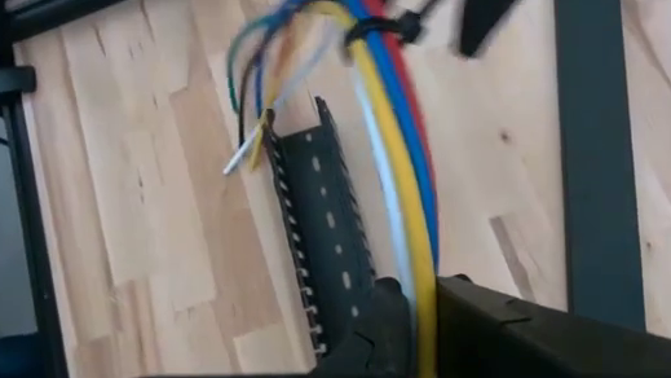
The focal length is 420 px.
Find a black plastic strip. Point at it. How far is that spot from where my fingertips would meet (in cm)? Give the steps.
Where the fingertips would meet: pixel (416, 291), depth: about 10.9 cm
Black plastic strip: pixel (313, 185), depth: about 34.6 cm
Ahead = object depth - fingertip depth = 34.6 - 10.9 = 23.7 cm
Right of the fingertips: about -6.2 cm
Down from the fingertips: about -4.7 cm
Distance = sqrt(ahead^2 + right^2 + down^2) = sqrt(23.7^2 + (-6.2)^2 + (-4.7)^2) = 24.9 cm
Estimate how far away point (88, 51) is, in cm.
39.8
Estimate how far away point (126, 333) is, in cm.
34.2
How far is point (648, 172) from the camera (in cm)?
32.2
